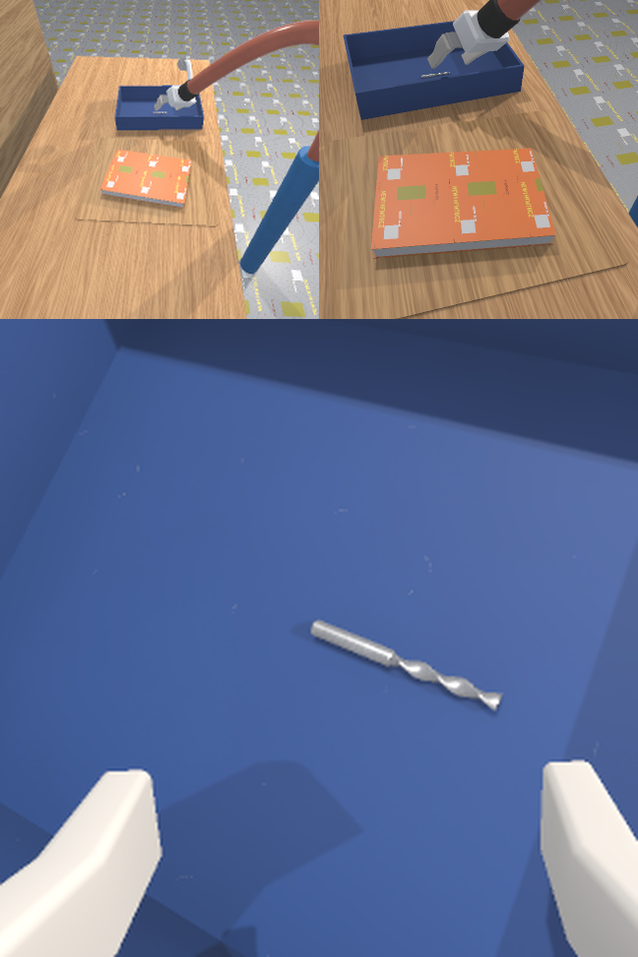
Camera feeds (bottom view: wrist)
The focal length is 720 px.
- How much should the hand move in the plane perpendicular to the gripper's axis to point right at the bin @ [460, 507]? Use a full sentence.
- Move 1.0 in right and 1.5 in up to align with the bin @ [460, 507].
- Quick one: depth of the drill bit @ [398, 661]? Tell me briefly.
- Depth: 7.1 in.
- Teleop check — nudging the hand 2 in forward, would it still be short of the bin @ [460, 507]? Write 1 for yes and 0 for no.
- 1
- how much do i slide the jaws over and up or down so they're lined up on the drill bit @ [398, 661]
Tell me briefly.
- Move 0.4 in right and 0.2 in up.
